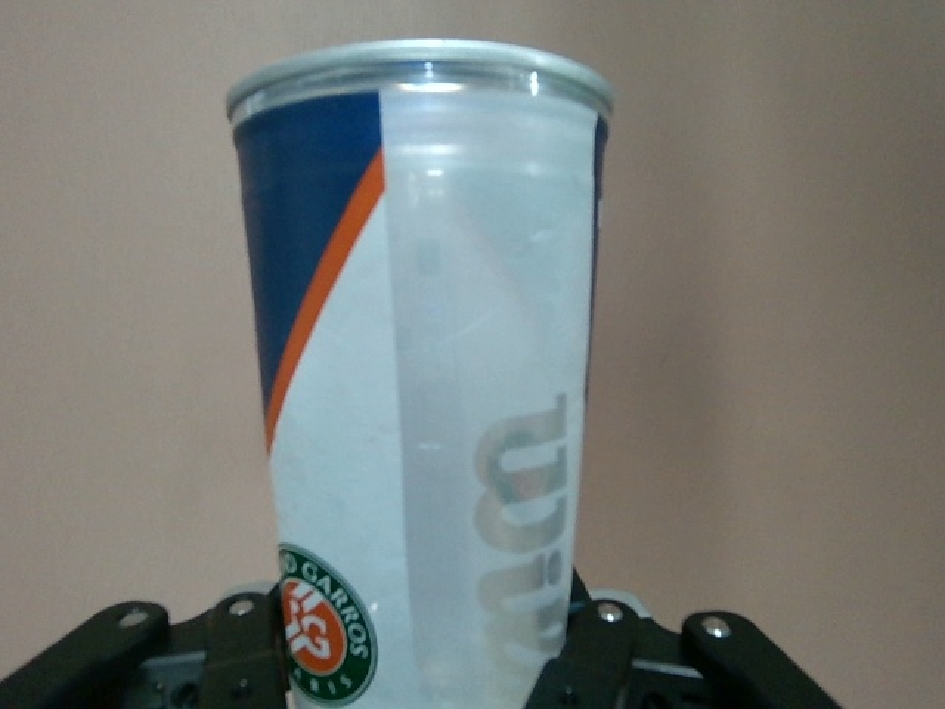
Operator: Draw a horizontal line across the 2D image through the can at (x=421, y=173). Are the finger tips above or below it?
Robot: The finger tips appear below the can at (x=421, y=173) in the 2D image.
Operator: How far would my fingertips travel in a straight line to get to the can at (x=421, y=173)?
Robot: 12 cm, roughly.
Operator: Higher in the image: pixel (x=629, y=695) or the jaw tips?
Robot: In the image, the jaw tips appear higher than pixel (x=629, y=695).
